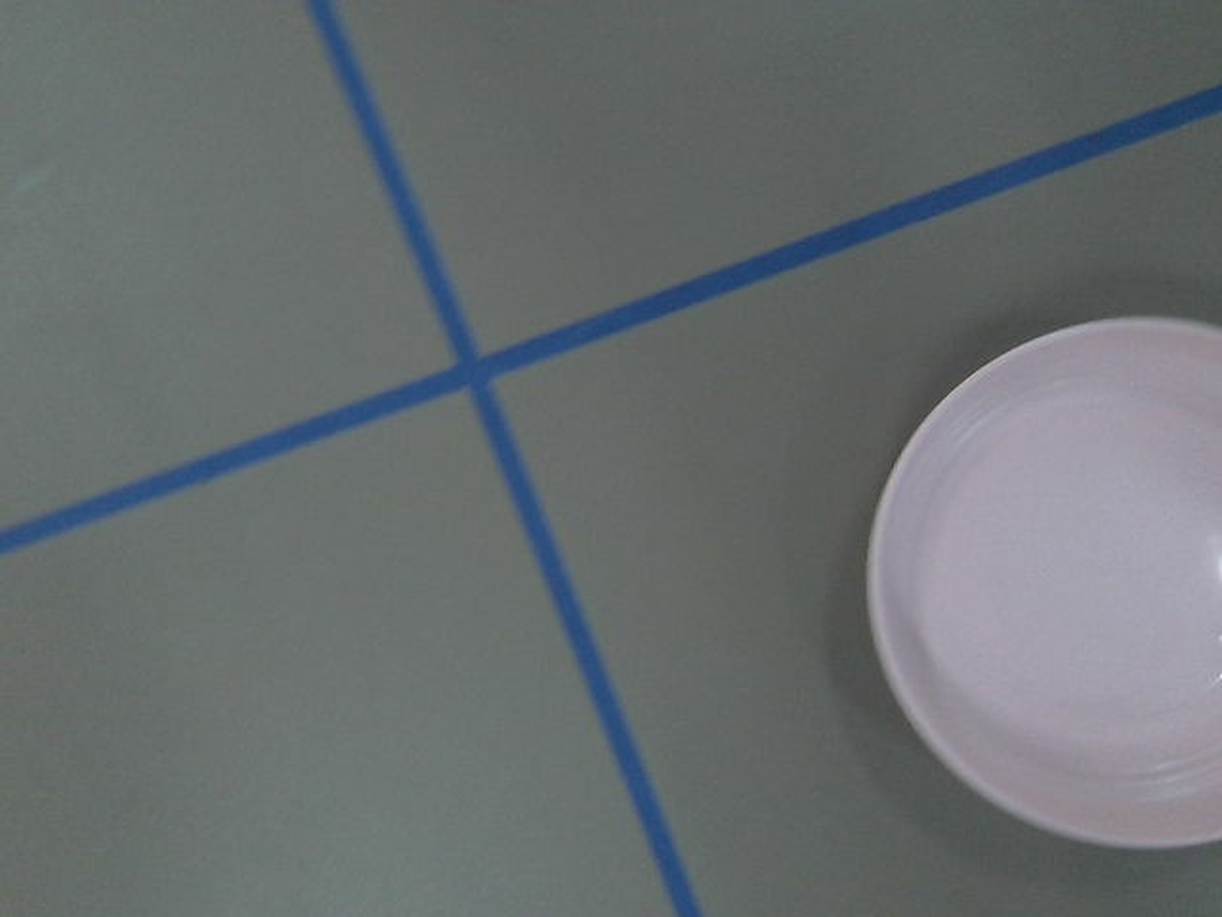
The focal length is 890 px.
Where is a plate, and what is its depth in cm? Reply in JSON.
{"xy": [1045, 543], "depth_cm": 34.1}
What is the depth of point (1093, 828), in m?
0.327
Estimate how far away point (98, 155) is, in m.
0.369
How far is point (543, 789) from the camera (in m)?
0.367
